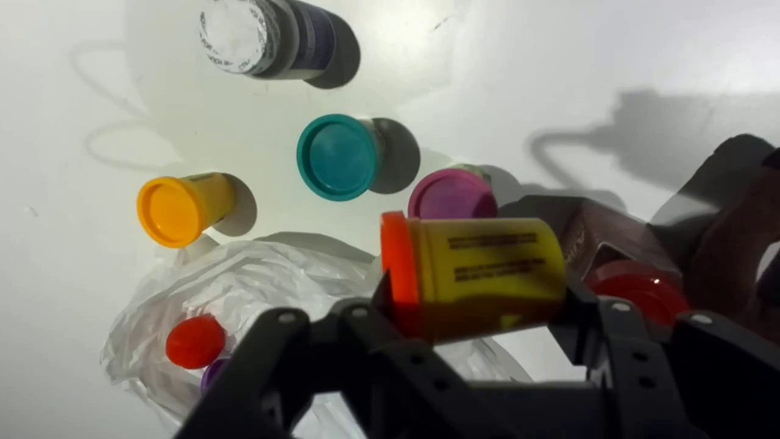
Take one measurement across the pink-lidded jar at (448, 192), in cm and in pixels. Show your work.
True size ≈ 4.5 cm
Endpoints: (411, 193), (492, 191)
Size in the image = √((492 − 411)² + (193 − 191)²) = 81 px
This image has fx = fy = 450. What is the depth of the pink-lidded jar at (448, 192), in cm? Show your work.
Depth = focal length × true size / size in the image = 450 × 4.5 / 81 = 25.0 cm
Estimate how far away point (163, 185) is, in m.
0.307
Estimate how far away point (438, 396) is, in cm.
8.4
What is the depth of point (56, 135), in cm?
38.8
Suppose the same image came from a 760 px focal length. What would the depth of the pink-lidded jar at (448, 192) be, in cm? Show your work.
Depth = focal length × true size / size in the image = 760 × 4.5 / 81 = 42.2 cm
